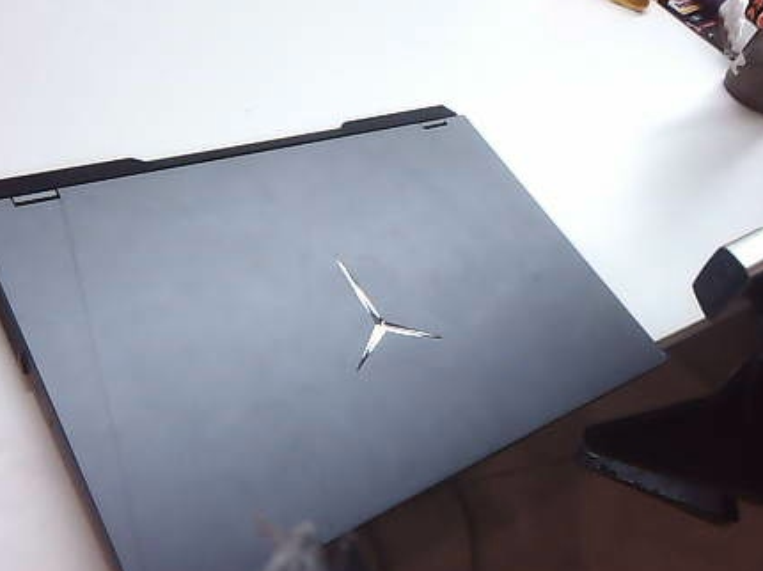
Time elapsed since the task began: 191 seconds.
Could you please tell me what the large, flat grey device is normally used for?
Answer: It looks like a laptop, which is normally used for computing tasks such as working, browsing or playing games.
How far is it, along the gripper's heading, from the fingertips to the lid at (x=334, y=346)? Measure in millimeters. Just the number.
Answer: 307
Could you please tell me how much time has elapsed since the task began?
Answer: 191 seconds
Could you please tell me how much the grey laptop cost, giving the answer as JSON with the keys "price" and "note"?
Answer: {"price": null, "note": "The price can't be told from the photo."}
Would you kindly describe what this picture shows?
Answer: A closed grey laptop with a shiny three-pointed emblem on its lid rests on a white surface, with dark objects partly visible at the right edge.
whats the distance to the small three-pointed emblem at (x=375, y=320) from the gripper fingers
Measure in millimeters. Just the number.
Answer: 386
